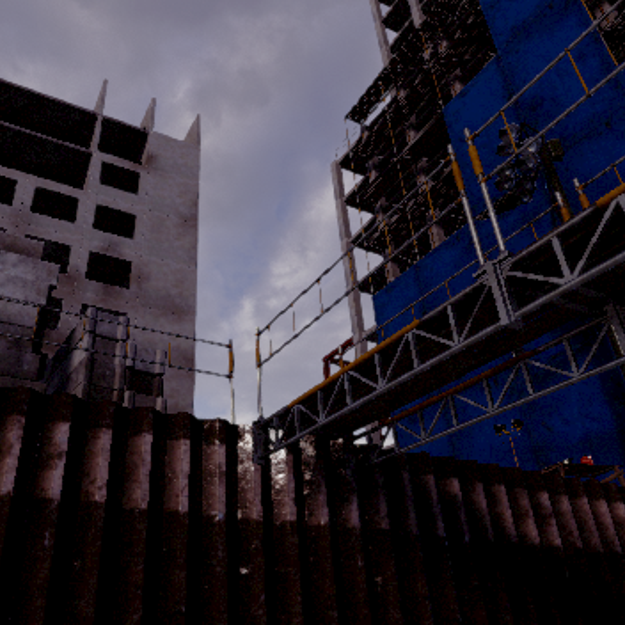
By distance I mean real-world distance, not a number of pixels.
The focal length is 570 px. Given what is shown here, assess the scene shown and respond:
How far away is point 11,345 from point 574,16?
29308 millimetres

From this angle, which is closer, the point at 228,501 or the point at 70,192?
the point at 228,501

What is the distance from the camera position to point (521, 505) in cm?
984

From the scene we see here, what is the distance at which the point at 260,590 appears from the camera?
6586 millimetres

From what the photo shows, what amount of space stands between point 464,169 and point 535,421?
45.3 feet

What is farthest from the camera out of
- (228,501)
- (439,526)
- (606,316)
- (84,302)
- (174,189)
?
(174,189)

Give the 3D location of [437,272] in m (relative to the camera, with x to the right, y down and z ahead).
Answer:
(6.31, -2.06, 31.38)

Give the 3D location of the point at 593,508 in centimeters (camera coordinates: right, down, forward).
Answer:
(487, 350, 1093)

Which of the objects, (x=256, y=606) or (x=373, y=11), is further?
(x=373, y=11)

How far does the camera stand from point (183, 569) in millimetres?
6187

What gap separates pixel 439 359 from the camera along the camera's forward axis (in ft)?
16.6

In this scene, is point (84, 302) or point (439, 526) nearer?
point (439, 526)

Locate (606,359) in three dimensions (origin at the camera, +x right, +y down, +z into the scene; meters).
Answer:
(10.52, 1.77, 22.81)

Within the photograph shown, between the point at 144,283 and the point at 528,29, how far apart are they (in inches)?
990

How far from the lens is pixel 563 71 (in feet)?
90.6

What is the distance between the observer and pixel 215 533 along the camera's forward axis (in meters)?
6.62

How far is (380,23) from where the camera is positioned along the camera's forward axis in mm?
54307

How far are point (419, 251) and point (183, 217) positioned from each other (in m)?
16.6

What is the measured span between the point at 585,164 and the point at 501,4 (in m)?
12.1

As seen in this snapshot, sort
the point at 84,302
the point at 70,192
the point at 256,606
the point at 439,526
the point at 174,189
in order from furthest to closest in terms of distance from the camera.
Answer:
the point at 174,189, the point at 70,192, the point at 84,302, the point at 439,526, the point at 256,606

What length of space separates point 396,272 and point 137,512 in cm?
3270

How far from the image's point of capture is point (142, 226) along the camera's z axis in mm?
38230

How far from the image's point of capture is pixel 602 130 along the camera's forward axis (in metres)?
25.3
